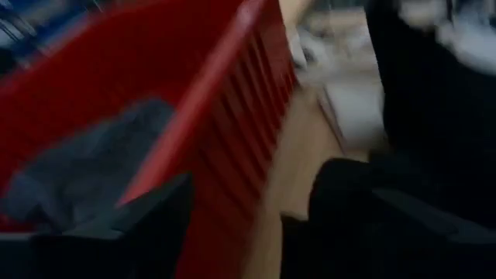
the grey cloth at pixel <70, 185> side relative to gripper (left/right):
Left.
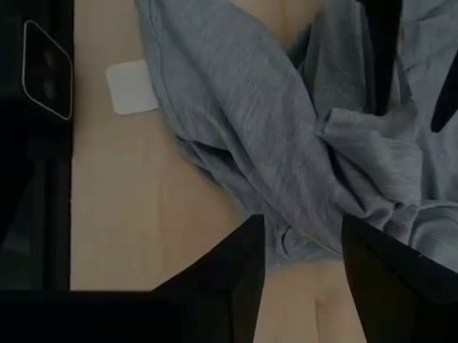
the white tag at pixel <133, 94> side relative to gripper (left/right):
Left.
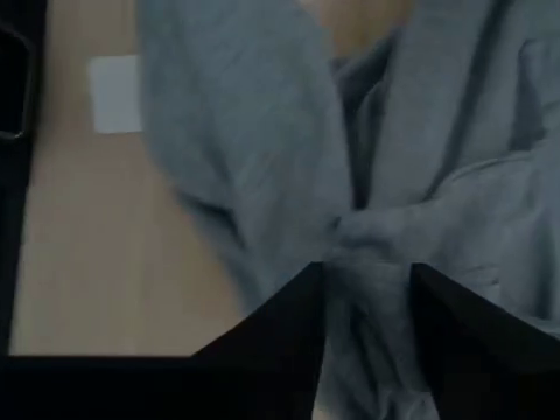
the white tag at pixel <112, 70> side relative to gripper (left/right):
Left.
